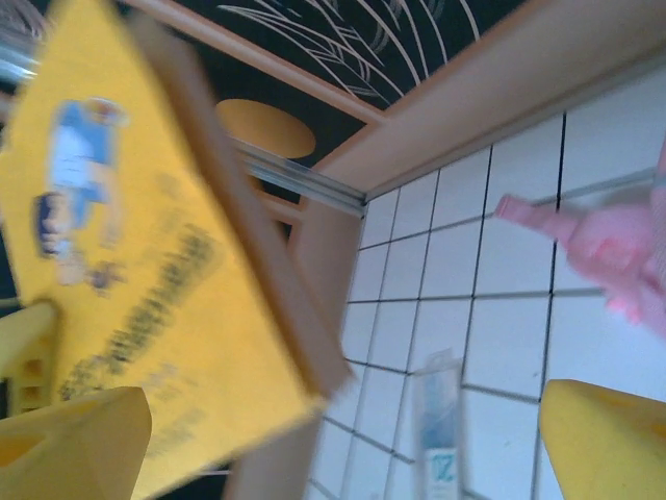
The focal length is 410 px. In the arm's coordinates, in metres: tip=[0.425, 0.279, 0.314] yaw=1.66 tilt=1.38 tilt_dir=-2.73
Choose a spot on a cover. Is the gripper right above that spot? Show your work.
Cover: at (135, 271)
Where the gripper would land: right of the image
Error right in the image ~ -0.081 m
Error up in the image ~ 0.078 m
Image right, in the arm's axes = (cos(yaw), sin(yaw)) = (cos(1.66), sin(1.66)) = (-0.089, 0.996)
Image up, in the arm's axes = (-sin(yaw), cos(yaw)) = (-0.996, -0.089)
Move = error right * image right + error up * image up = -0.081 * (-0.089, 0.996) + 0.078 * (-0.996, -0.089) = (-0.070, -0.088) m
Goal = tip + move = (0.425, 0.279) + (-0.070, -0.088) = (0.355, 0.191) m
Length of the move = sqrt((-0.070)**2 + (-0.088)**2) = 0.112 m
Lined up (within 0.02 m)? 0.112 >= 0.02, so no
